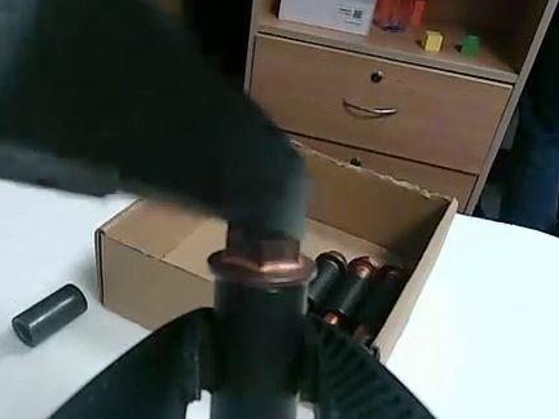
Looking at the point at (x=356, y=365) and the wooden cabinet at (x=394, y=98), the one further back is the wooden cabinet at (x=394, y=98).
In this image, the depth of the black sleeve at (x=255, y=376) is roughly 11.9 cm.
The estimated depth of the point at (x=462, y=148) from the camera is 115.2 cm.
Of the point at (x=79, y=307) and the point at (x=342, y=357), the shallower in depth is the point at (x=342, y=357).
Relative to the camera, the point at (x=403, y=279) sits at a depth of 34.2 cm.
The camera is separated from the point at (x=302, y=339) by 12.3 cm.
